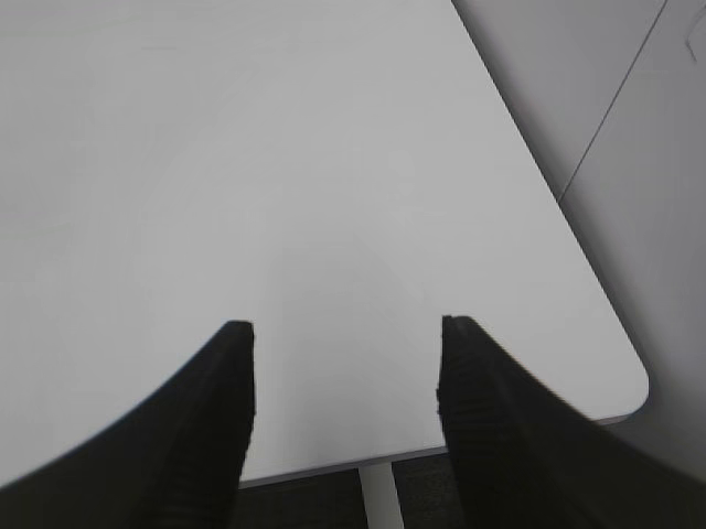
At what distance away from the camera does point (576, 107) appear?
0.429 metres

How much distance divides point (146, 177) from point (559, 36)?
35.2 centimetres

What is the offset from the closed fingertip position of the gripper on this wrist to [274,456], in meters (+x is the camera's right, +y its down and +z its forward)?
(-0.047, 0.101, 0.202)

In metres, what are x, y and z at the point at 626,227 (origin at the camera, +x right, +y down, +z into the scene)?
(0.188, -0.012, 0.379)

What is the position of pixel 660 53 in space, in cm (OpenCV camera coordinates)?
(18.2, -11.4, 32.5)

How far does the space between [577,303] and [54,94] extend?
46.1 cm

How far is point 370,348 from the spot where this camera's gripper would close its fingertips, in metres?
0.246

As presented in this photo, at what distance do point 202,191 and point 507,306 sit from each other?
0.814 feet

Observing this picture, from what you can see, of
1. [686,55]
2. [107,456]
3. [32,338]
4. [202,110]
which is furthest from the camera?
[202,110]

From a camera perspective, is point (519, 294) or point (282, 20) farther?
point (282, 20)

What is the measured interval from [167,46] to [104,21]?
0.075 metres

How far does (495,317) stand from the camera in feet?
1.249

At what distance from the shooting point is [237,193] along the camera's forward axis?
427 millimetres

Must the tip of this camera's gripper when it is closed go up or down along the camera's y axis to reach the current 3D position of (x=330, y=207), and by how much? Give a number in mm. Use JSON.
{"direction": "up", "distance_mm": 55}

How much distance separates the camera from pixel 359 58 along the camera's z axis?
52.6cm

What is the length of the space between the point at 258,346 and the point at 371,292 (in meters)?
0.087

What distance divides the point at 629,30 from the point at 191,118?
34.0cm

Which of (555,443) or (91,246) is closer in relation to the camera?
(555,443)

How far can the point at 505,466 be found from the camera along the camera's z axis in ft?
0.259

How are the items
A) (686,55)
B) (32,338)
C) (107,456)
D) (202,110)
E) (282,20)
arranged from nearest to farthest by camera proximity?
(107,456), (686,55), (32,338), (202,110), (282,20)

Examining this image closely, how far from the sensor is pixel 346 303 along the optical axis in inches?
14.97

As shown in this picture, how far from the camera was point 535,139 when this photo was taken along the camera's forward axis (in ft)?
1.605

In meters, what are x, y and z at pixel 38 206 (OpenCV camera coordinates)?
(-0.237, -0.028, 0.408)

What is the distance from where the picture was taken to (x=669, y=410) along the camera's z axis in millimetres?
345

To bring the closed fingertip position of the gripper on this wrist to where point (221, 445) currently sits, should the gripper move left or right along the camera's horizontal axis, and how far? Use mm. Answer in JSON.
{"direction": "left", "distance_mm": 21}

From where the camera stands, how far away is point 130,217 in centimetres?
40.8

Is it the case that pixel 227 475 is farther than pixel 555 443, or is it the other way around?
pixel 227 475
